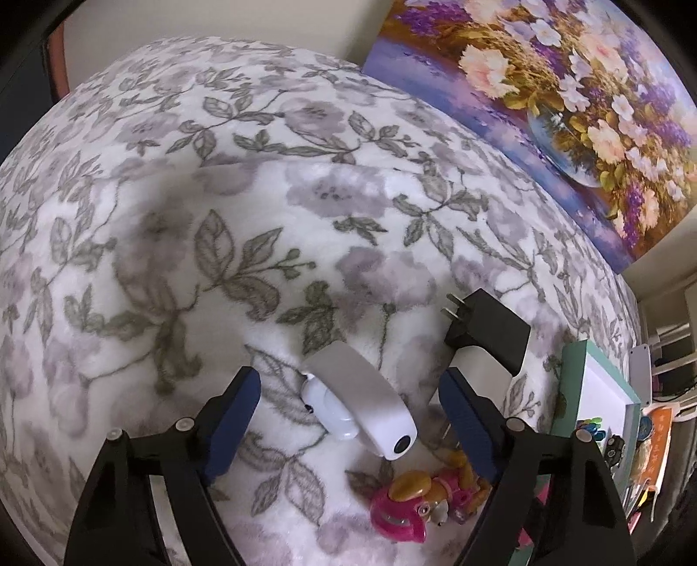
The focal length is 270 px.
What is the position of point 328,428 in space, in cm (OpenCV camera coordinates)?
(-1.0, 6.5, 12.4)

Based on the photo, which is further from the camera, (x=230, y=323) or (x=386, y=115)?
(x=386, y=115)

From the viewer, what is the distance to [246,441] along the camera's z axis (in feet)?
0.381

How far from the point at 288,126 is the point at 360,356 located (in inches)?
8.13

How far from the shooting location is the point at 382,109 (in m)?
0.245

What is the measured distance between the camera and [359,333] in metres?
0.152

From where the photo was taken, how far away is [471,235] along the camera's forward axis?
205 millimetres

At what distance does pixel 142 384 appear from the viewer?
0.108m

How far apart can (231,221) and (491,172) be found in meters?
0.286

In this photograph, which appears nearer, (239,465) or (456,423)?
(456,423)

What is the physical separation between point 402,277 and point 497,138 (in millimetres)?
296

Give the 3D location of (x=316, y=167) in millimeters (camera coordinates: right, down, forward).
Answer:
(-22, -91, 169)

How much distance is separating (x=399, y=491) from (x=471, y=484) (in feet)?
0.161

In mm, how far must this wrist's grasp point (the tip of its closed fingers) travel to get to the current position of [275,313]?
49

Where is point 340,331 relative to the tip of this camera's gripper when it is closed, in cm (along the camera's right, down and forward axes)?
(-0.4, -1.7, 1.9)

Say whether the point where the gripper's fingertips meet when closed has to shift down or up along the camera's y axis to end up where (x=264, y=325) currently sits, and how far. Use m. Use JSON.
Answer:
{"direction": "up", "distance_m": 0.021}

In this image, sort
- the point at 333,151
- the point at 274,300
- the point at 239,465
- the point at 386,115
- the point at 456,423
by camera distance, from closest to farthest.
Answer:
the point at 456,423 → the point at 239,465 → the point at 274,300 → the point at 333,151 → the point at 386,115

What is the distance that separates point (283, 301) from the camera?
5.78 inches

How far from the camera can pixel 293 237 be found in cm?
16.2

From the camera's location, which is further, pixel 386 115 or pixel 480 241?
pixel 386 115

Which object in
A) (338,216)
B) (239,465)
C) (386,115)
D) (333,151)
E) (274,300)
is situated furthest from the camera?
(386,115)

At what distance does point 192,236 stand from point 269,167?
6.8cm

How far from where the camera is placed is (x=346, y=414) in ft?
0.380

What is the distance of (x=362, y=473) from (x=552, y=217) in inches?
14.87

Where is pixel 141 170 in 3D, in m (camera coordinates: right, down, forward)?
(-0.161, -0.101, 0.146)

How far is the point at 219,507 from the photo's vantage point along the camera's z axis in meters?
0.098

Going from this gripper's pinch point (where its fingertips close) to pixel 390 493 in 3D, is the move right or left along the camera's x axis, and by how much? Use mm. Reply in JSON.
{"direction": "right", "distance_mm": 21}
